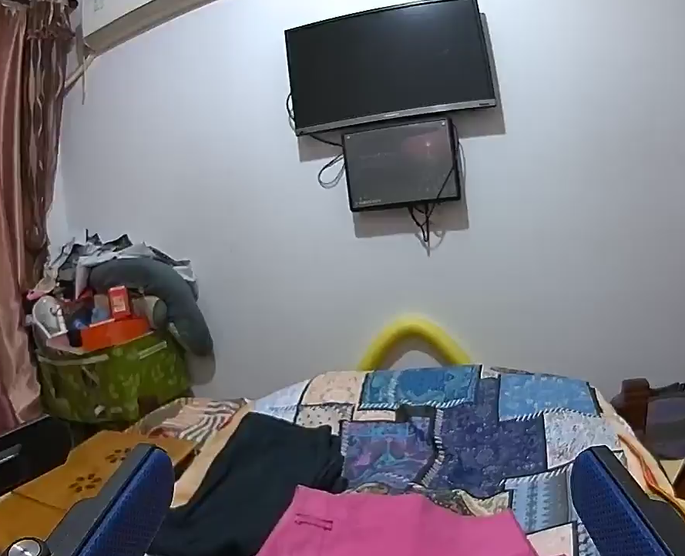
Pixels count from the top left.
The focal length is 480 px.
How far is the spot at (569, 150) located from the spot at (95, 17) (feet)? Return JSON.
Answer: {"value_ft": 7.3}
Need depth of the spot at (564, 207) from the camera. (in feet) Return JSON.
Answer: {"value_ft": 5.1}
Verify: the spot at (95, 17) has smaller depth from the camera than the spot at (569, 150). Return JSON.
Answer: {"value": false}
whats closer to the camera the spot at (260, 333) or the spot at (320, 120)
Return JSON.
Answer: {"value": "spot at (320, 120)"}
